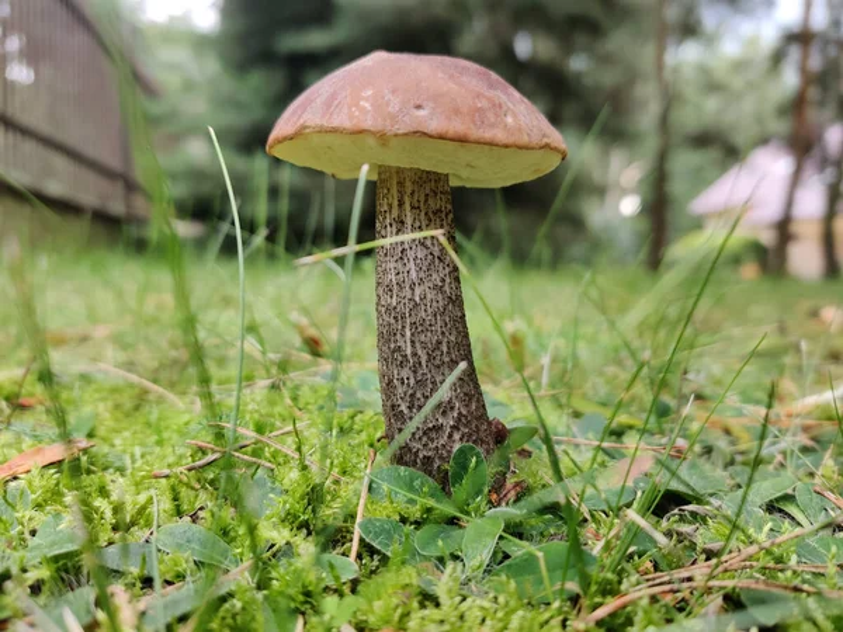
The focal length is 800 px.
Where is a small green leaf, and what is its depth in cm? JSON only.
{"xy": [536, 570], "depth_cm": 18.5}
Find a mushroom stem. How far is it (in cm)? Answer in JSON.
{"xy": [425, 323], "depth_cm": 23.7}
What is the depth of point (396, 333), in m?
0.238
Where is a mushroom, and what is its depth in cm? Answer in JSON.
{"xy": [415, 195], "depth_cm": 23.9}
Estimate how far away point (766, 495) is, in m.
0.228
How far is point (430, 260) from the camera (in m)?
0.238
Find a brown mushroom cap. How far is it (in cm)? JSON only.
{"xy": [419, 124], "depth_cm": 19.9}
